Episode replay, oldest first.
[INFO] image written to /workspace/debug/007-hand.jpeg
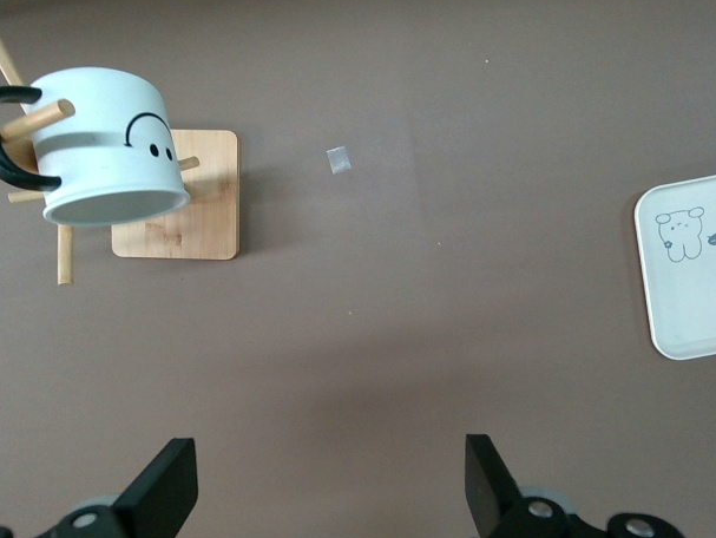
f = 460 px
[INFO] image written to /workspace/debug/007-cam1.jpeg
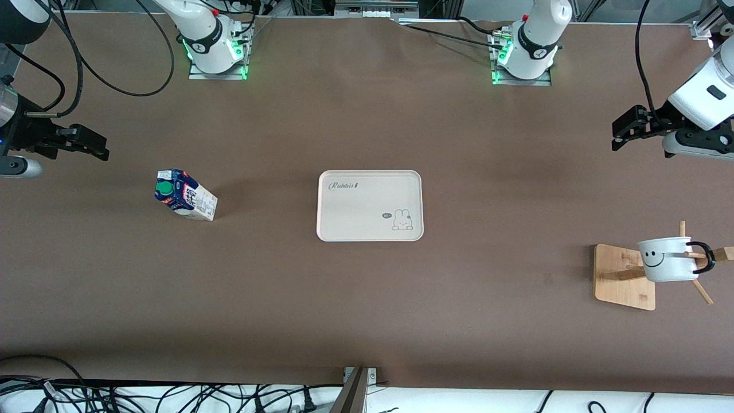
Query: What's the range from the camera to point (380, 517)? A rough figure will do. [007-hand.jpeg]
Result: 60 cm
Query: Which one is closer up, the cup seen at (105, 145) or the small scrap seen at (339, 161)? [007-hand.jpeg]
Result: The cup
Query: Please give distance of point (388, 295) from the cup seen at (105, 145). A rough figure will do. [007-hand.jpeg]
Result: 37 cm
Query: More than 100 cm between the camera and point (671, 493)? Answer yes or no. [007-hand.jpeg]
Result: No
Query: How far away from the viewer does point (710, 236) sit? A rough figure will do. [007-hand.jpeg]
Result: 56 cm
